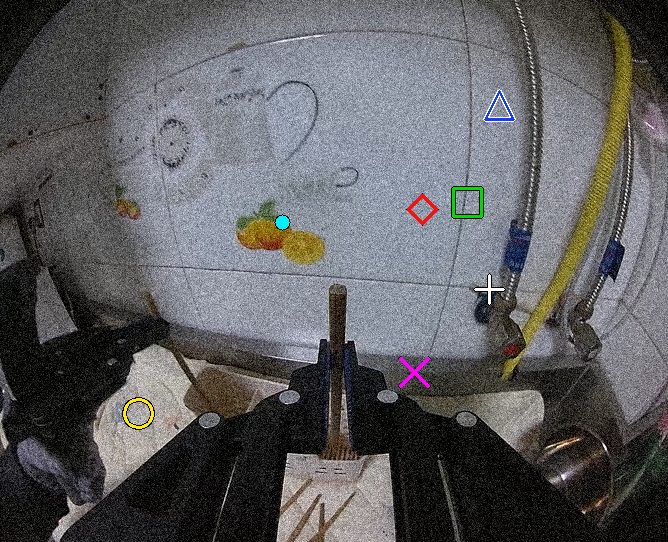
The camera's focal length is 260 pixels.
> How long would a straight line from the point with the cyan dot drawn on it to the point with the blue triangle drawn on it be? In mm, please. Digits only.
242
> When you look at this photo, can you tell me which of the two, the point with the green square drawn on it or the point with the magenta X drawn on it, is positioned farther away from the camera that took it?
point with the magenta X drawn on it
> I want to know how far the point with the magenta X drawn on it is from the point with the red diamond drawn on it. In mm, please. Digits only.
199
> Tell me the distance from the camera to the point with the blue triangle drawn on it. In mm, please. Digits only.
150
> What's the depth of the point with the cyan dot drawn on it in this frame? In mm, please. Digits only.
251
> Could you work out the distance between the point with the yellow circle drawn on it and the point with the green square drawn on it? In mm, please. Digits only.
569
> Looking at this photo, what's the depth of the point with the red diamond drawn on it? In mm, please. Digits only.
220
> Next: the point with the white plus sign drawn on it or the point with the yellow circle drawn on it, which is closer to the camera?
point with the white plus sign drawn on it
